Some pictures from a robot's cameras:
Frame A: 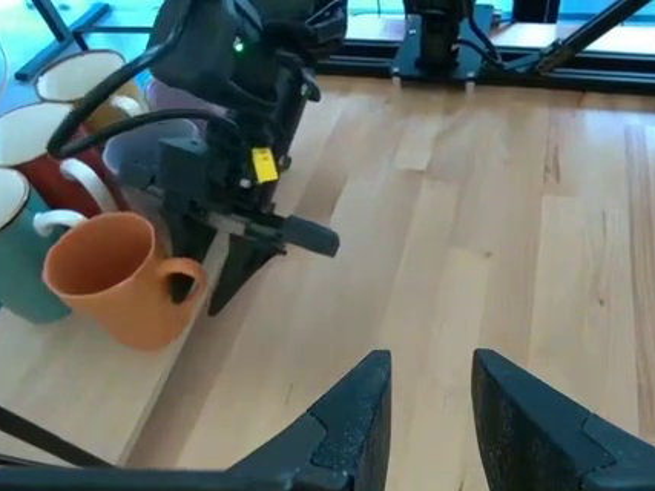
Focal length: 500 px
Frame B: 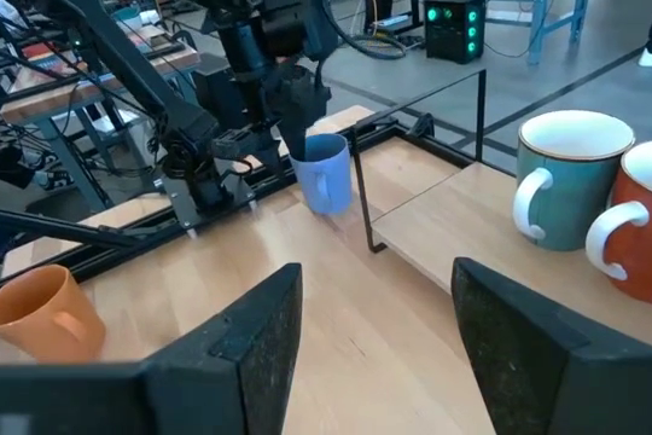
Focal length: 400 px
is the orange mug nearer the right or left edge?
left

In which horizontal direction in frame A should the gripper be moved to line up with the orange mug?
left

